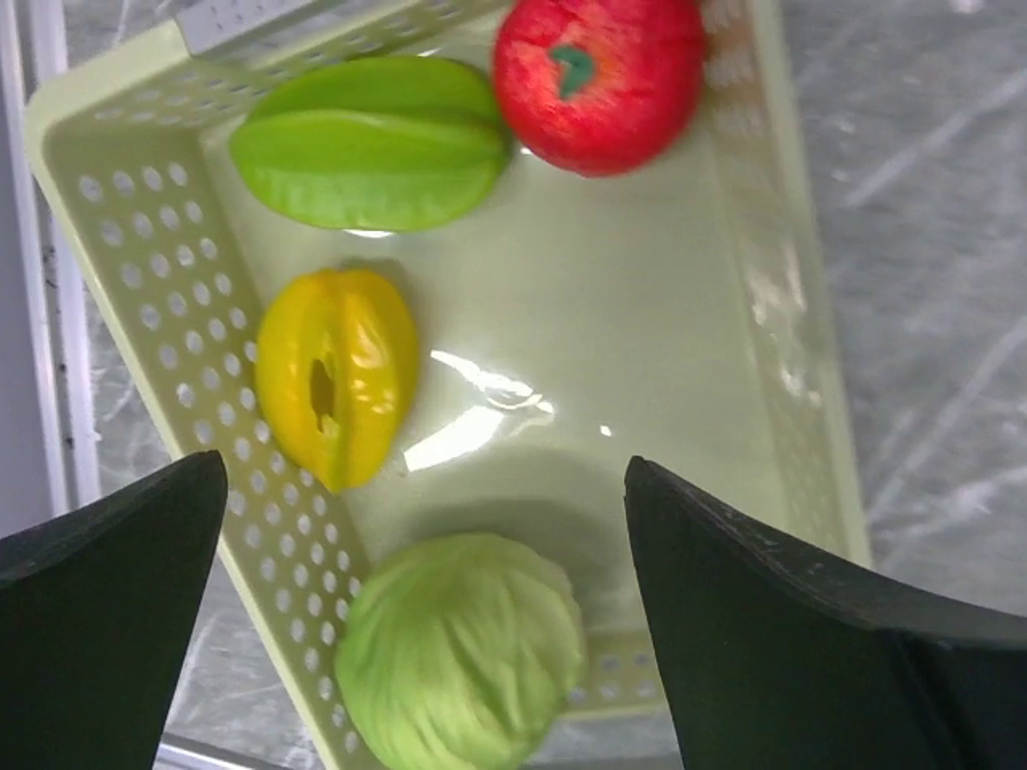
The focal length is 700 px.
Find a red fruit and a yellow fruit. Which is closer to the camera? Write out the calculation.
Red fruit: at (597, 60), depth ≈ 18.3 cm
Yellow fruit: at (337, 361), depth ≈ 24.9 cm
Comparison: 18.3 < 24.9
Closer to the camera: red fruit
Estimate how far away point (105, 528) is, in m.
0.099
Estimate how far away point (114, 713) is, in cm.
10.1
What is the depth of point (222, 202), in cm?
28.4
